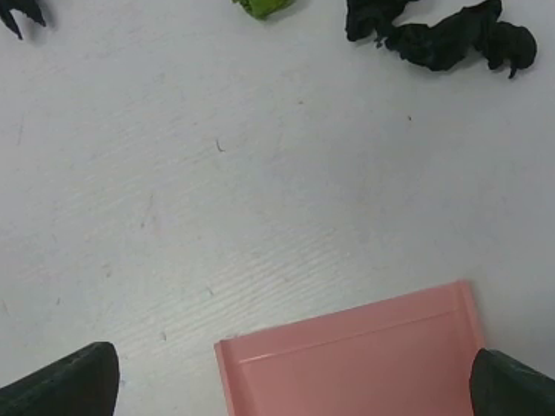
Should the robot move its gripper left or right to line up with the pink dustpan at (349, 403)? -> right
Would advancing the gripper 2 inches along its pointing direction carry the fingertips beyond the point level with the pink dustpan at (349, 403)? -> nope
